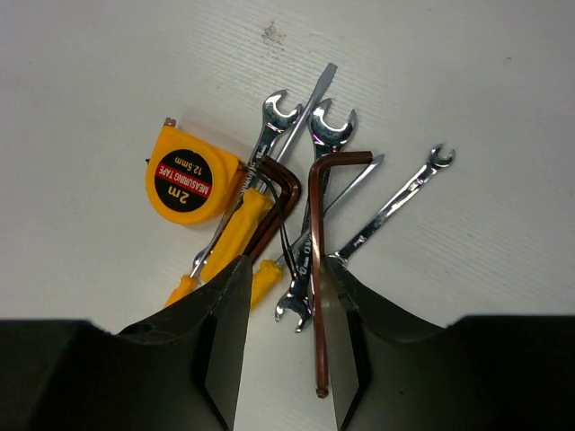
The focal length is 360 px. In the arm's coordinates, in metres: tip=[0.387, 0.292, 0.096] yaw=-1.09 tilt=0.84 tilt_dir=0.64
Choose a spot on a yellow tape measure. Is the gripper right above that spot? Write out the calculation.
Yellow tape measure: at (192, 177)
Spot straight below the gripper: (308, 242)
Gap right in the image ≈ -0.070 m
Gap up in the image ≈ 0.042 m
Image right, in the arm's axes = (cos(yaw), sin(yaw)) = (cos(-1.09), sin(-1.09)) = (0.462, -0.887)
Image up, in the arm's axes = (-sin(yaw), cos(yaw)) = (0.887, 0.462)
Move = gap right * image right + gap up * image up = -0.070 * (0.462, -0.887) + 0.042 * (0.887, 0.462) = (0.005, 0.081) m
Goal = tip + move = (0.387, 0.292) + (0.005, 0.081) = (0.392, 0.373) m
Length of the move = sqrt(0.005^2 + 0.081^2) = 0.081 m
Lined up (within 0.02 m)? 0.081 >= 0.02, so no
